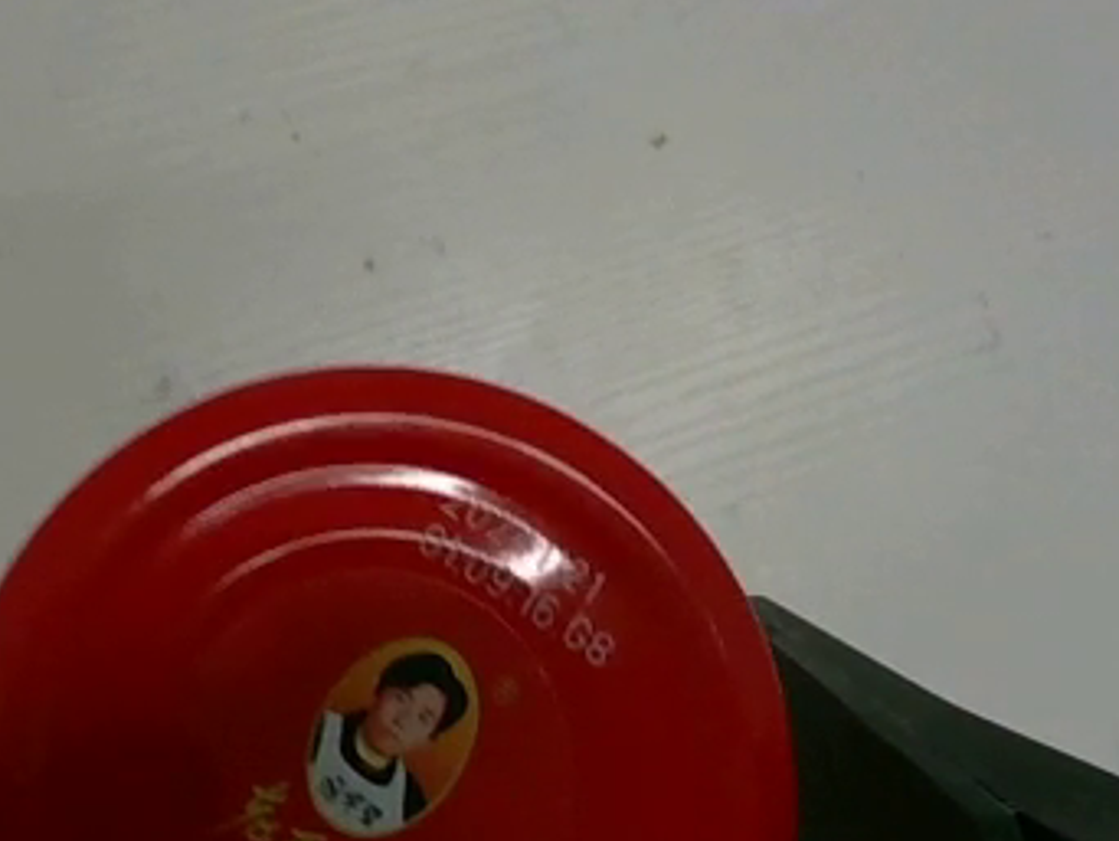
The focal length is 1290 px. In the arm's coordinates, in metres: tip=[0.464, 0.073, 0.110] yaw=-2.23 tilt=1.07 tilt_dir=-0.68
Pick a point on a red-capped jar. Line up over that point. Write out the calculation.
Red-capped jar: pixel (374, 787)
Going straight down, the gripper lands at: (342, 636)
Error right in the picture ≈ 0.004 m
Error up in the picture ≈ -0.015 m
Picture right, in the arm's axes = (cos(yaw), sin(yaw)) = (cos(-2.23), sin(-2.23)) = (-0.612, -0.790)
Picture up, in the arm's axes = (-sin(yaw), cos(yaw)) = (0.790, -0.612)
Move = error right × picture right + error up × picture up = 0.004 × (-0.612, -0.790) + (-0.015) × (0.790, -0.612) = (-0.014, 0.006) m
Goal = tip + move = (0.464, 0.073) + (-0.014, 0.006) = (0.450, 0.079) m
Distance to move = √((-0.014)² + 0.006²) = 0.015 m
Already lined up (within 0.02 m)? 0.015 < 0.02, so yes
